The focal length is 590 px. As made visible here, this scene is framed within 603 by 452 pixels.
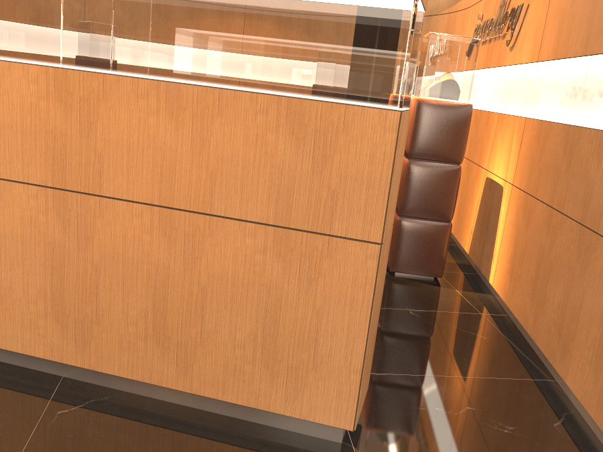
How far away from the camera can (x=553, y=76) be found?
156 inches

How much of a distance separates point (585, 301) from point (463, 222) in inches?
116

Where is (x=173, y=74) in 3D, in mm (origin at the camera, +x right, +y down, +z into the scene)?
(-509, -604, 2391)

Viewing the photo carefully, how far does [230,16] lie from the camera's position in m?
2.29

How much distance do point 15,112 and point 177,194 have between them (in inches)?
31.8

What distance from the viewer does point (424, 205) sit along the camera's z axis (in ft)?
16.0

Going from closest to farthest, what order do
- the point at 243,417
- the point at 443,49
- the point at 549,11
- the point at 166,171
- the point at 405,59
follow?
the point at 405,59 < the point at 166,171 < the point at 243,417 < the point at 549,11 < the point at 443,49

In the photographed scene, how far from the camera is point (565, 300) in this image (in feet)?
10.9

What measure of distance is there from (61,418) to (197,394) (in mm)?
573

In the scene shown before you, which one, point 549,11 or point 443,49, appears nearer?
point 549,11

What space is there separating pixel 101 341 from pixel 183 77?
1.26 m

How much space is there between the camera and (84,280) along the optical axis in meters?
2.69

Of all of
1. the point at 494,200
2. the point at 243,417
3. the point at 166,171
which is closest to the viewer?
the point at 166,171

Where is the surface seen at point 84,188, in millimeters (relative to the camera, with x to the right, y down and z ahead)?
(-936, -162, 2591)

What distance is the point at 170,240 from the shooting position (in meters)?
2.54

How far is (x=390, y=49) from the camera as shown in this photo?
216 centimetres

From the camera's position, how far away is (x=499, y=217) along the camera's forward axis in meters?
4.78

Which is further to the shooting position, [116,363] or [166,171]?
[116,363]

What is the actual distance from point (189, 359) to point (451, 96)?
3136 millimetres

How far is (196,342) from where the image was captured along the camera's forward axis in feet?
8.56

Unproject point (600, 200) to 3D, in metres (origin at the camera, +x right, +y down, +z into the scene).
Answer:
(1.55, -0.13, 3.04)

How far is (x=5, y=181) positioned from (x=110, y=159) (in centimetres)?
54

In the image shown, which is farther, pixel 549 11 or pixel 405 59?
pixel 549 11
